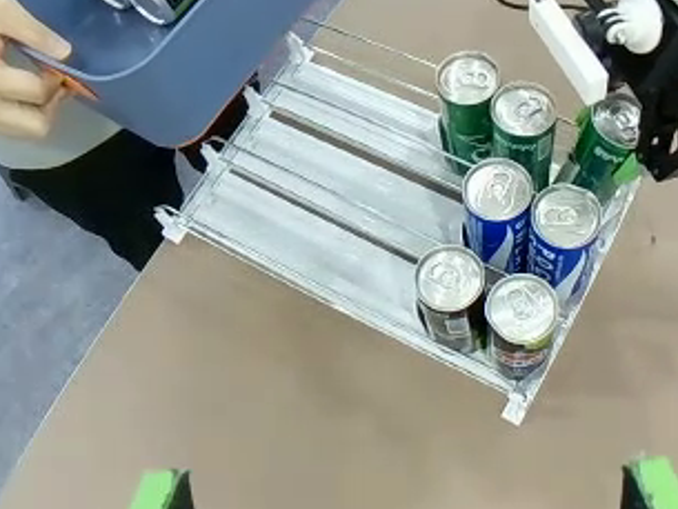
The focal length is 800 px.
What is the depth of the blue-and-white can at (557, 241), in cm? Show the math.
True size ≈ 4.5 cm
Opposite edges: (532, 235), (593, 250)
Size in the image = √((593 − 532)² + (250 − 235)²) = 63 px
Depth = focal length × true size ÷ size in the image = 800 × 4.5 ÷ 63 = 57.1 cm
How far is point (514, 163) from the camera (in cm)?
58.3
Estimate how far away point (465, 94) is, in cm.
61.6
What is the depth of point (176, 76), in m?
0.516
